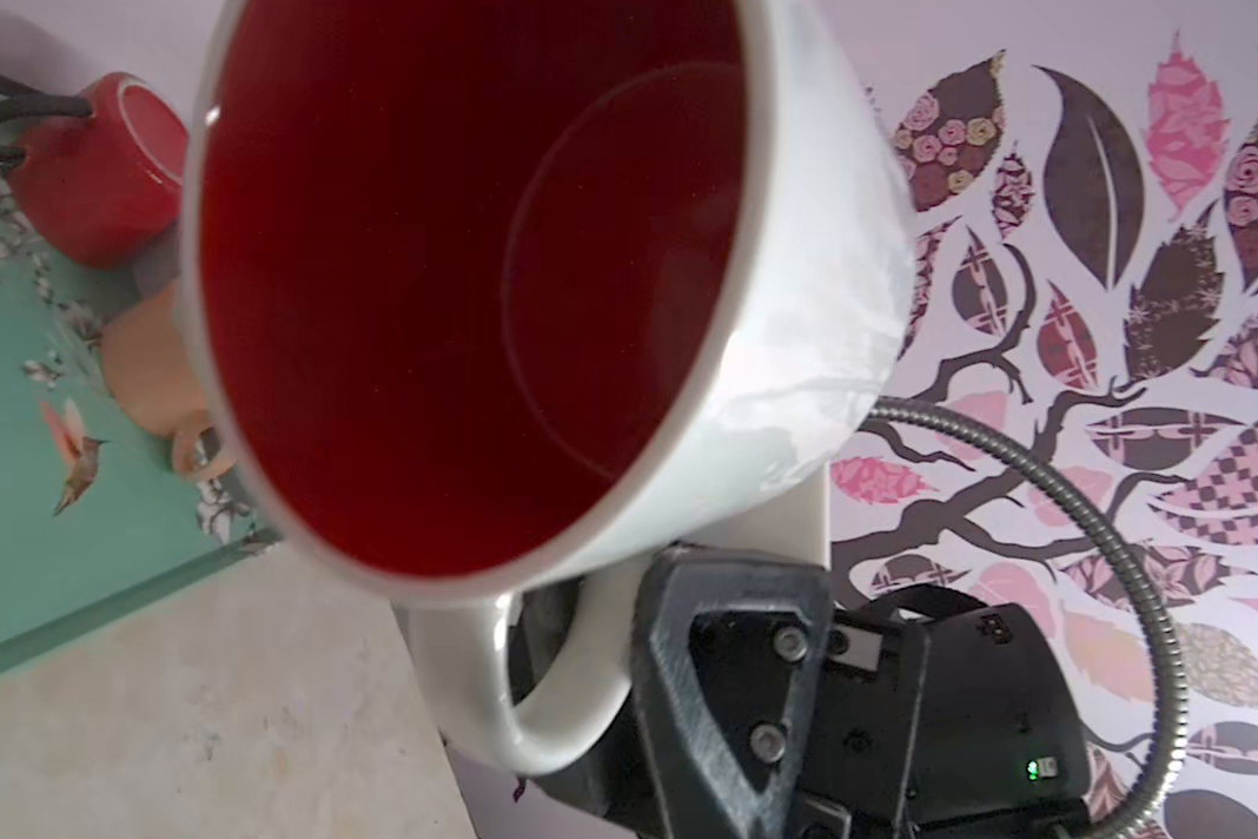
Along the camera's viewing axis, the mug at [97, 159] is 46.9 cm out.
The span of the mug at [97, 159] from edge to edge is 10.7 cm.
